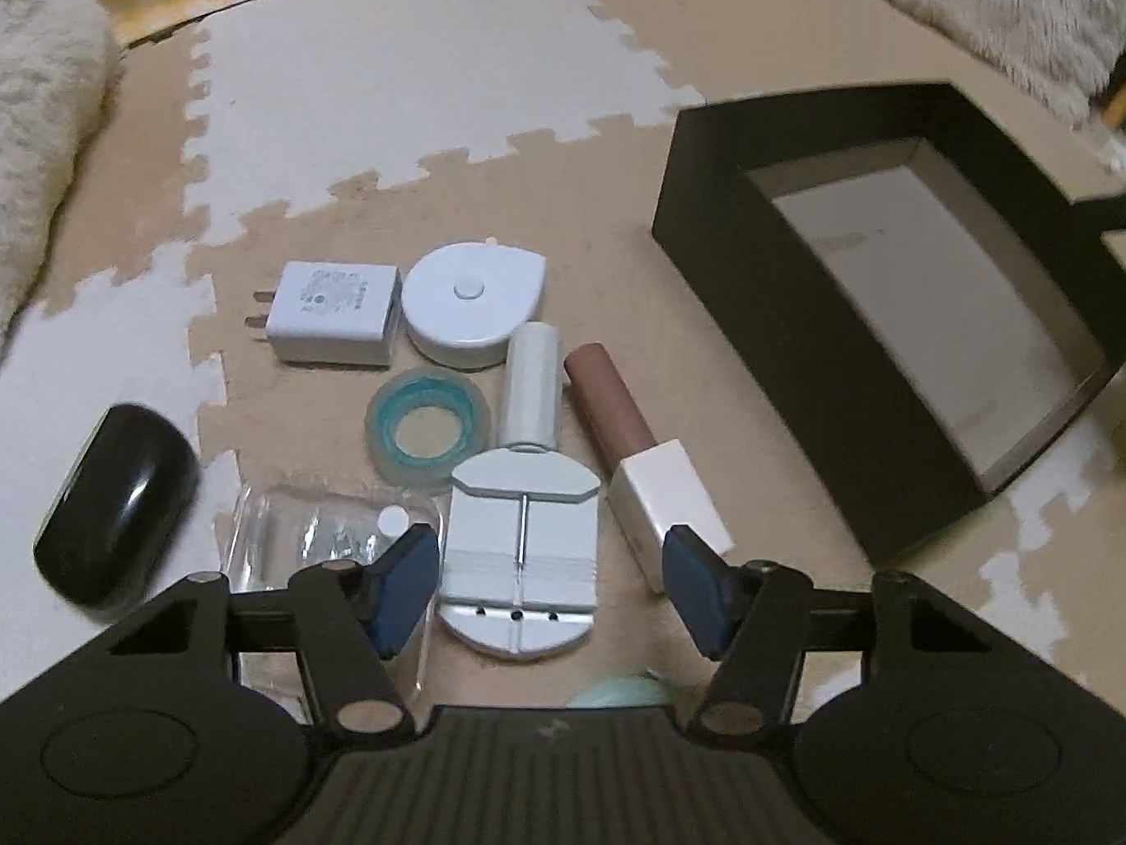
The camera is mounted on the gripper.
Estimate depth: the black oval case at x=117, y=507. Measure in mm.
166 millimeters
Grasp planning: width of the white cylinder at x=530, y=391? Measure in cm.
1.9 centimeters
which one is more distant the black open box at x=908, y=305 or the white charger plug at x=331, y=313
The black open box
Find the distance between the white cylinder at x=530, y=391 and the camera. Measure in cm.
20.1 centimeters
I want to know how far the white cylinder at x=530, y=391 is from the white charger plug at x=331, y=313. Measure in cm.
8.0 centimeters
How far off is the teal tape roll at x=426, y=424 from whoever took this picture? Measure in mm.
215 millimeters
